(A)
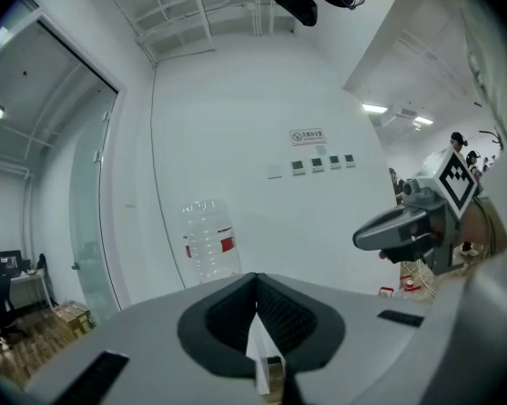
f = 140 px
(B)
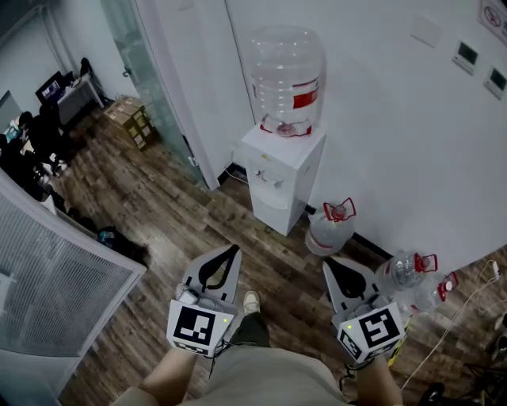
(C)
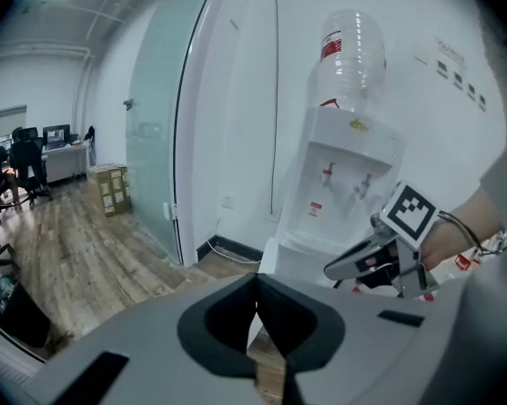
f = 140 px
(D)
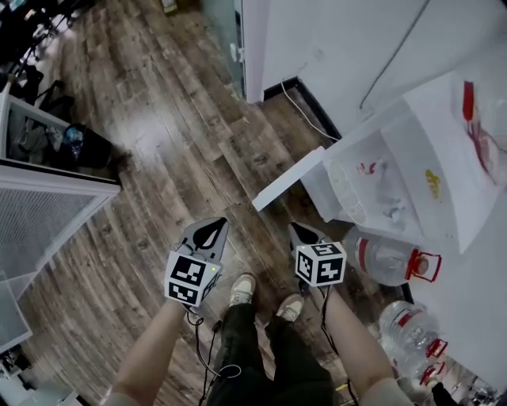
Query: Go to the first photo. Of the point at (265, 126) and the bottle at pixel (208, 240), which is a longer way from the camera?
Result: The point at (265, 126), it's more distant.
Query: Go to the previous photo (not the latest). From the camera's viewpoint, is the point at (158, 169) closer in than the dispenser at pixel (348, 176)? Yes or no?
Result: no
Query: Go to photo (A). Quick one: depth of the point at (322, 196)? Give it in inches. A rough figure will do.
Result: That's 33 in.
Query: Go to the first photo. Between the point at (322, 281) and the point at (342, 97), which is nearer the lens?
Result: I'd say the point at (322, 281).
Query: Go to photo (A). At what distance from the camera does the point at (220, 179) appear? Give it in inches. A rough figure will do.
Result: Estimated at 33 in.
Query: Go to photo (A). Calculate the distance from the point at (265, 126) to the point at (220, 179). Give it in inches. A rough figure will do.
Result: Looks like 19 in.
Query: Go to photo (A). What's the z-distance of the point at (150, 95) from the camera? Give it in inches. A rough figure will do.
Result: About 36 in.
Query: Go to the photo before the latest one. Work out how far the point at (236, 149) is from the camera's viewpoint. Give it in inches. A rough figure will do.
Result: Somewhere near 28 in.
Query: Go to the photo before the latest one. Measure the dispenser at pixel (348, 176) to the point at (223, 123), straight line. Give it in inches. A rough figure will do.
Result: Around 25 in, point to point.
